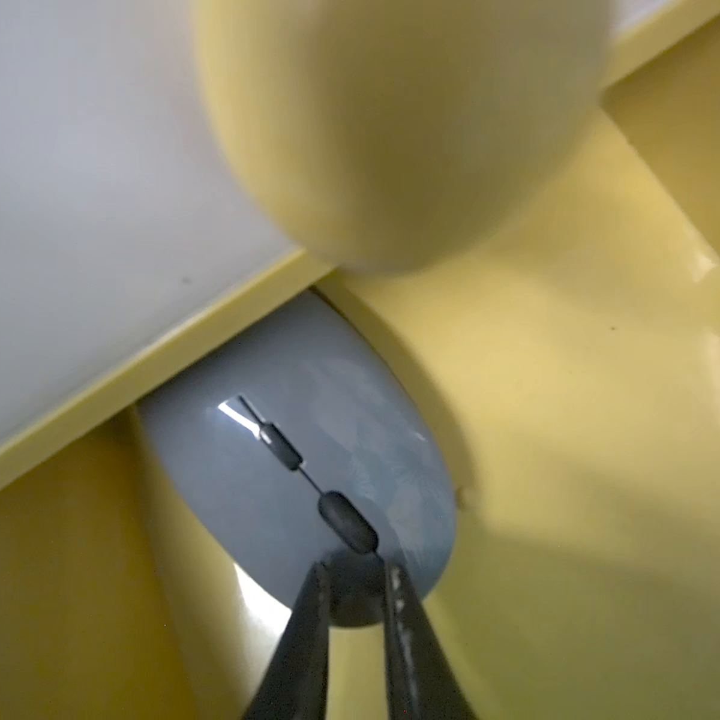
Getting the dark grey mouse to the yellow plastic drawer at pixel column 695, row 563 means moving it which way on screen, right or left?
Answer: right
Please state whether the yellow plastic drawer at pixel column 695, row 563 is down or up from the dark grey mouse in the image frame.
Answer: down
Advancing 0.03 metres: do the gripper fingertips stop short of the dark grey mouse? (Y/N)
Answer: N
